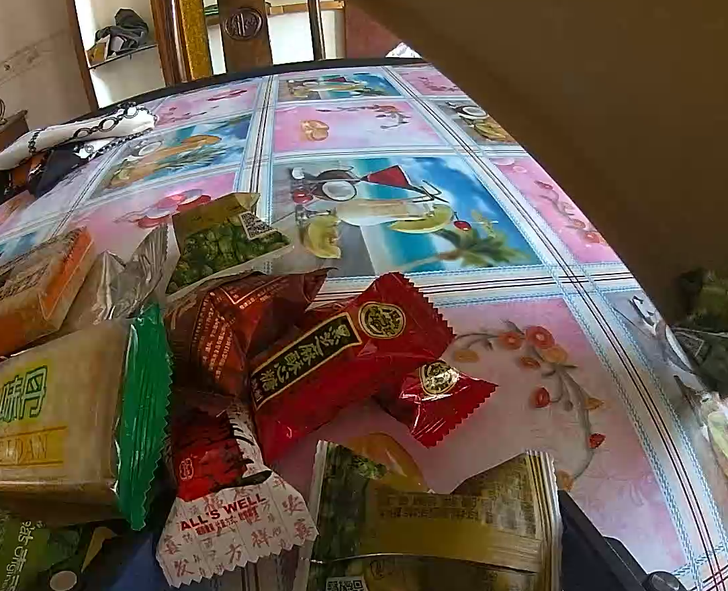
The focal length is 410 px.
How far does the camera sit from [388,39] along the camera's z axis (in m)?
1.386

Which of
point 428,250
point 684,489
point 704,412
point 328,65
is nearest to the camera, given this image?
point 684,489

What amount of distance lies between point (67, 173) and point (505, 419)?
41.1cm

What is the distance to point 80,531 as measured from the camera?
0.077 metres

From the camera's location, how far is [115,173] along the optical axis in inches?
11.56

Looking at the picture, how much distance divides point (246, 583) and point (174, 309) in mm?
85

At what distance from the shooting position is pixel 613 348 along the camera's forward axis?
15.1cm

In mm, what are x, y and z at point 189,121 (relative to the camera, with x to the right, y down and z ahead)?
(-176, -188, 374)

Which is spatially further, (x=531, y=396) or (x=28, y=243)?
(x=28, y=243)

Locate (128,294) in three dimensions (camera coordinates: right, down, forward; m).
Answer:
(-0.089, -0.004, 0.140)

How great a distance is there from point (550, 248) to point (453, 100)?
0.266 metres

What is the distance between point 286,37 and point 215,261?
3.879 feet

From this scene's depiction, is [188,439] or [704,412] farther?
[704,412]

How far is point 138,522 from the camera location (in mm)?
76

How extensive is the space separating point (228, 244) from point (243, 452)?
0.284 feet

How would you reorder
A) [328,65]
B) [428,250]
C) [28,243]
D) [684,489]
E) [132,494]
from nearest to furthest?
[132,494]
[684,489]
[428,250]
[28,243]
[328,65]

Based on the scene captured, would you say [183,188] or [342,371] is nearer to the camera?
[342,371]

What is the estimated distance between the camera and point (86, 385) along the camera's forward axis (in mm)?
91

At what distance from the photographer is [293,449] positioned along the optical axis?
0.119 m

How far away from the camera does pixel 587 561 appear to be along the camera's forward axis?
6.6 centimetres

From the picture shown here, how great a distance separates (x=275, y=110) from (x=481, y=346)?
0.319m

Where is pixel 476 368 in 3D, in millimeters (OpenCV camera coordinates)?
(41, 26, 143)

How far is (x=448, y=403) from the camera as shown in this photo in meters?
0.118
